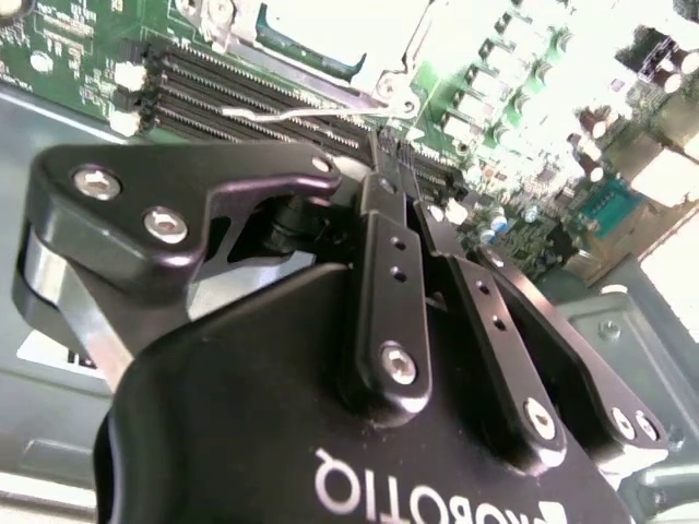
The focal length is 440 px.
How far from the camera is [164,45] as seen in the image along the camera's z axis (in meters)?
0.168

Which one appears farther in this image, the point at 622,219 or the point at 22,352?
the point at 622,219

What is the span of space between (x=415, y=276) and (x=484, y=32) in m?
0.121

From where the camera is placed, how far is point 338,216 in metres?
0.122

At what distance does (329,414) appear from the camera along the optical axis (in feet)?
0.215

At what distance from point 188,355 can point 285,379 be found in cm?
1.5

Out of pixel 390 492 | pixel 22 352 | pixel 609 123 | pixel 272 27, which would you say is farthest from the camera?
pixel 609 123

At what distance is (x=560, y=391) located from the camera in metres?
0.103

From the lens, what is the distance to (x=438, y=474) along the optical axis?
0.217 feet

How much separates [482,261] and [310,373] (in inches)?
3.05

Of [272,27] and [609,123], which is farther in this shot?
[609,123]

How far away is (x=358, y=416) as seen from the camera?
6.8 centimetres

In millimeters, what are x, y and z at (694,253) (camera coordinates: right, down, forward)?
(136, -3, 168)

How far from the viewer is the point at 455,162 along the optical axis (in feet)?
0.658

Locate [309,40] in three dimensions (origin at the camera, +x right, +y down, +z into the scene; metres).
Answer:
(-0.014, -0.083, 0.162)

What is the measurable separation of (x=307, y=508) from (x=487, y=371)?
0.145 ft

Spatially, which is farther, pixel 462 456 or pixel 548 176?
pixel 548 176

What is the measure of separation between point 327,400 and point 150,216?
4.4 cm

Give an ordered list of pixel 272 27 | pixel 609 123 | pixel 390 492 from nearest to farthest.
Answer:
pixel 390 492, pixel 272 27, pixel 609 123

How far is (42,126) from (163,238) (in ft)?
0.494

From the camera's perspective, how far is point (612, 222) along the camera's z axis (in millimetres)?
206

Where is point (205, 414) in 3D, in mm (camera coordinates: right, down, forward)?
(-19, 20, 57)

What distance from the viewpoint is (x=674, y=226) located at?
17.7 cm
